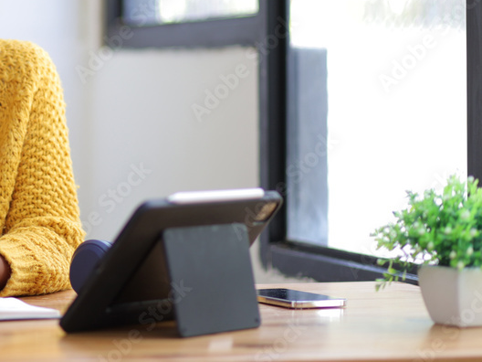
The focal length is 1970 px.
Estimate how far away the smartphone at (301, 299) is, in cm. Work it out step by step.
Edges: (256, 291), (345, 305)
Physical size parallel to the image plane ≈ 12.0 cm
Size in pixels = sqrt((345 - 256)^2 + (305 - 291)^2) = 90 px
Distance from the camera = focal length * physical size / size in pixels = 1970 * 12.0 / 90 = 262.7 cm
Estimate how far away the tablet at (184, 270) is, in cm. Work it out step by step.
Edges: (59, 320), (259, 320)
Physical size parallel to the image plane ≈ 24.6 cm
Size in pixels = 259 - 59 = 200 px
Distance from the camera = focal length * physical size / size in pixels = 1970 * 24.6 / 200 = 242.3 cm
